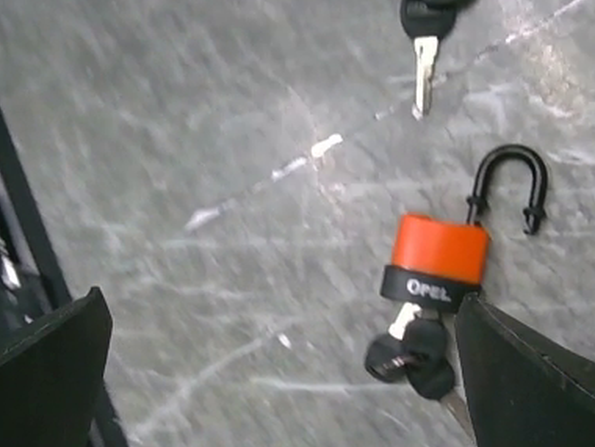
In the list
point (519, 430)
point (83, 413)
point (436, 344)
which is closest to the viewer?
point (519, 430)

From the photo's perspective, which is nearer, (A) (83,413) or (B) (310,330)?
(A) (83,413)

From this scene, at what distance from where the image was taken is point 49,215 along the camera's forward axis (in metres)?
0.416

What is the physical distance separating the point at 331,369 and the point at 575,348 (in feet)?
0.405

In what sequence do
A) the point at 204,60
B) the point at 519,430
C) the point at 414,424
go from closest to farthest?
the point at 519,430 → the point at 414,424 → the point at 204,60

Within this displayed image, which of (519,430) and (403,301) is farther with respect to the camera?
(403,301)

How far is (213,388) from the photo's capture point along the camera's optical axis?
1.193ft

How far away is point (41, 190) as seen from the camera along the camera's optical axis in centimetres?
41.9

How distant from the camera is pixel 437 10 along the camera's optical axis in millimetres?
299

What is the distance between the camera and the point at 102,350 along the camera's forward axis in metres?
0.145

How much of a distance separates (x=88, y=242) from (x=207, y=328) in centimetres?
10.4

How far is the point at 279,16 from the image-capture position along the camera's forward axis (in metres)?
0.342

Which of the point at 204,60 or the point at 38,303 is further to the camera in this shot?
the point at 38,303

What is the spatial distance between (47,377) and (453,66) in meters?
0.249

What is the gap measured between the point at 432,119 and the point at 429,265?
0.245ft

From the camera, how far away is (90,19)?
0.399 meters

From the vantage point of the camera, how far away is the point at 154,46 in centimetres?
37.8

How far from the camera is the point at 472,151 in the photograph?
301mm

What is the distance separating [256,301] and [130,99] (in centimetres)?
15.0

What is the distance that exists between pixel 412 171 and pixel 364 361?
0.100m

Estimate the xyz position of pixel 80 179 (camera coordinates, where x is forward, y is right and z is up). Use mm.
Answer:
(404, -142, 29)

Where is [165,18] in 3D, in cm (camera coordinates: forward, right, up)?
(37.4, -8.0, 12.4)

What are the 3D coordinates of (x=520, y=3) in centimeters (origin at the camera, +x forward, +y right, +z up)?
(29.0, 10.5, 10.3)
